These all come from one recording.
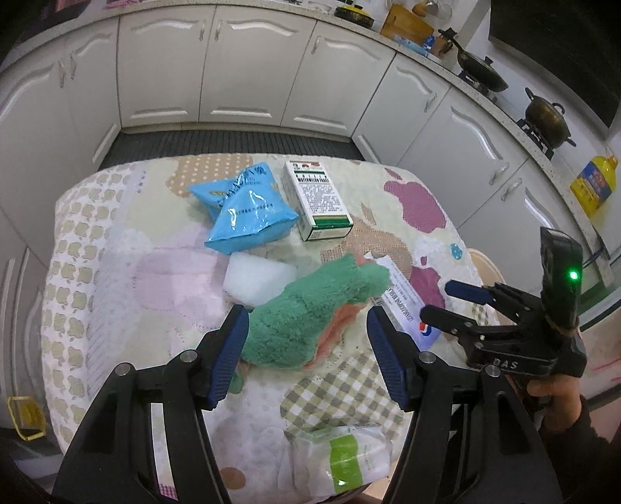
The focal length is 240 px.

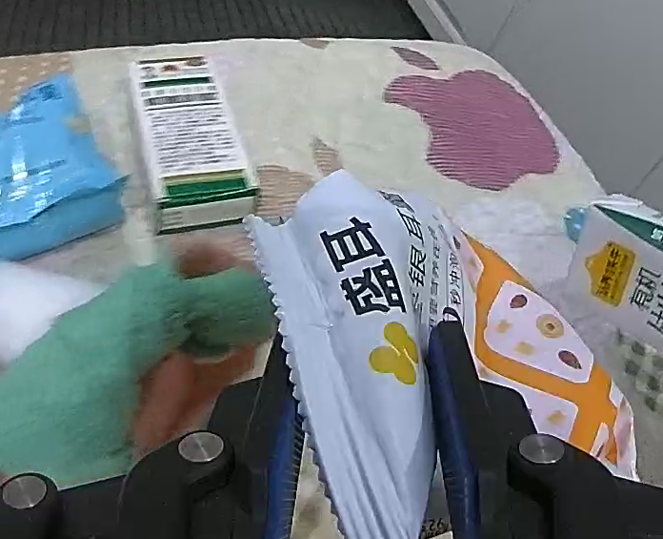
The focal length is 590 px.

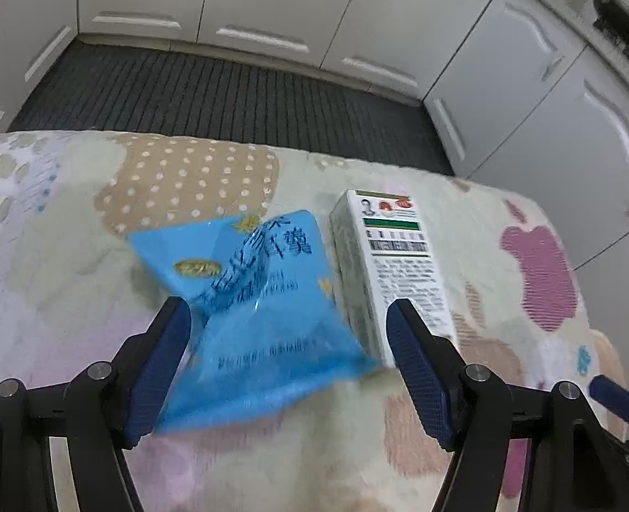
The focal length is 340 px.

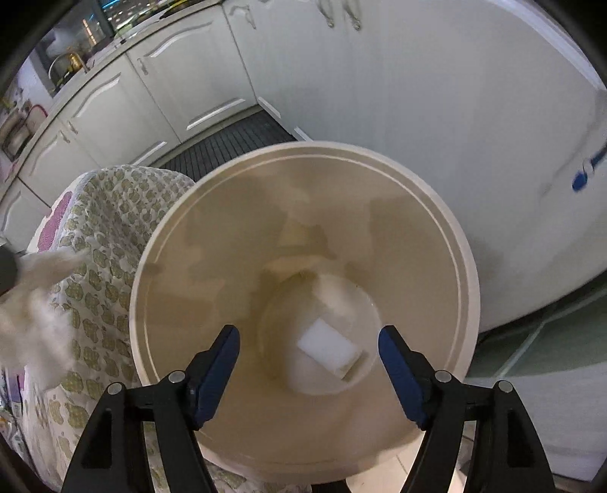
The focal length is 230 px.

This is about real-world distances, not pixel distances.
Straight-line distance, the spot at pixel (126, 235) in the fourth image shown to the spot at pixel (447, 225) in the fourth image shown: thirty-eight centimetres.
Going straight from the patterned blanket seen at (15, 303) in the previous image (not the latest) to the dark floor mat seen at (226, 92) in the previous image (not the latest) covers one hundred one centimetres.
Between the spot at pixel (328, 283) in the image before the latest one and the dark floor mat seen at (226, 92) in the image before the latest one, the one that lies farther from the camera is the dark floor mat seen at (226, 92) in the image before the latest one.
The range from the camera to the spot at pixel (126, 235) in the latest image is twenty-six centimetres.
